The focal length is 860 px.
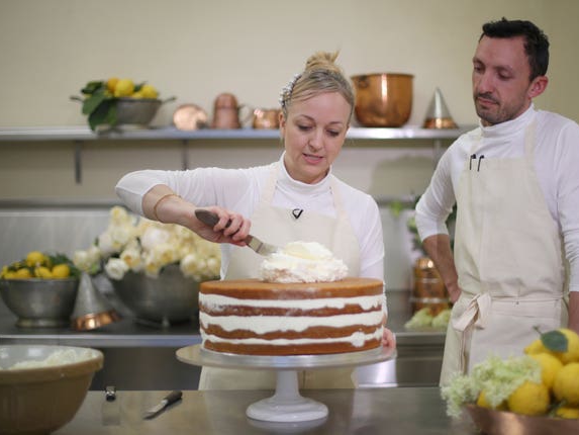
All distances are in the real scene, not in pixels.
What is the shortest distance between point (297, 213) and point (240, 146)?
6.77 ft

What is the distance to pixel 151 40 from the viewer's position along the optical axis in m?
4.09

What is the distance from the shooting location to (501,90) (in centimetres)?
235

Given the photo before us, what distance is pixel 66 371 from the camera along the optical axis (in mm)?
1411

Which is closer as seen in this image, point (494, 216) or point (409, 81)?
point (494, 216)

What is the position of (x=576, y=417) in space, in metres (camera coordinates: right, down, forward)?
(0.44, 0.31, 1.32)

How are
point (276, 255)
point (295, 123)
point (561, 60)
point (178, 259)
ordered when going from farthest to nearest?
1. point (561, 60)
2. point (178, 259)
3. point (295, 123)
4. point (276, 255)

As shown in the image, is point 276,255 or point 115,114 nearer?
point 276,255

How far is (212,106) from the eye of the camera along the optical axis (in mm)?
4092

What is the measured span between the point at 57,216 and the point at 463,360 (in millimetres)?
2385

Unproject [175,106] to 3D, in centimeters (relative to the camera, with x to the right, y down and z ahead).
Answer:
(-54, -53, 411)

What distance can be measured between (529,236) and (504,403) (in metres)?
1.01

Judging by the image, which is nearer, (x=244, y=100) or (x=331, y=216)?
(x=331, y=216)

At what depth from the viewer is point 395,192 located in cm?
416

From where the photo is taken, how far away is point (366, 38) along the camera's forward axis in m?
4.11

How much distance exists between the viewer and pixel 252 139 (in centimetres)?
414

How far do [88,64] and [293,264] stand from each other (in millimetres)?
2734

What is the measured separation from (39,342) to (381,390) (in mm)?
1792

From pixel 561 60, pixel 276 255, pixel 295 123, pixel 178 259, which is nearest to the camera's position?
pixel 276 255

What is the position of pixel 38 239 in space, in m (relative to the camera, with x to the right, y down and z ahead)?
(-1.21, 0.10, 4.16)

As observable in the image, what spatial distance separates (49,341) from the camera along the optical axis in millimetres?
3266

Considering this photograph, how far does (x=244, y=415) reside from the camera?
1.68 m

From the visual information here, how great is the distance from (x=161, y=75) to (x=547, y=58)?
2167 mm
